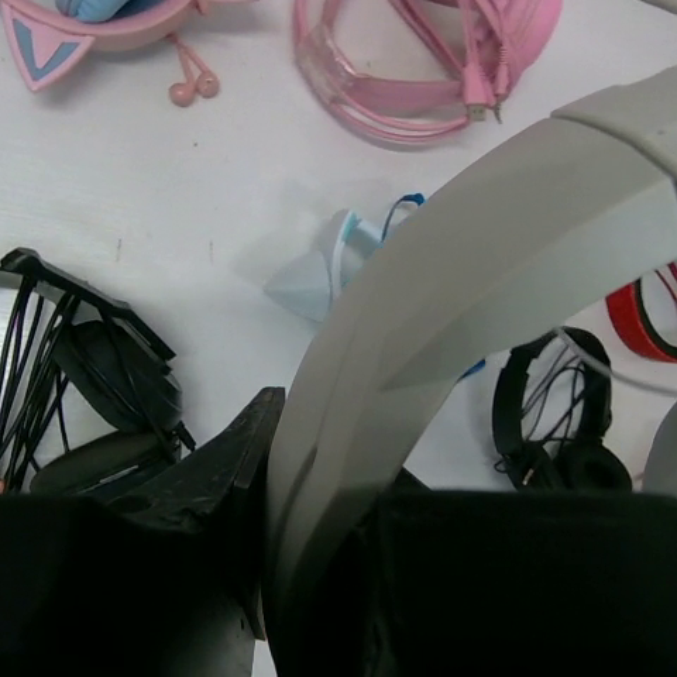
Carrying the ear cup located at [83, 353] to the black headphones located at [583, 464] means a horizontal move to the right in the frame.
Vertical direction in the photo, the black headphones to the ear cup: up.
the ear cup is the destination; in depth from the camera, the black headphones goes closer
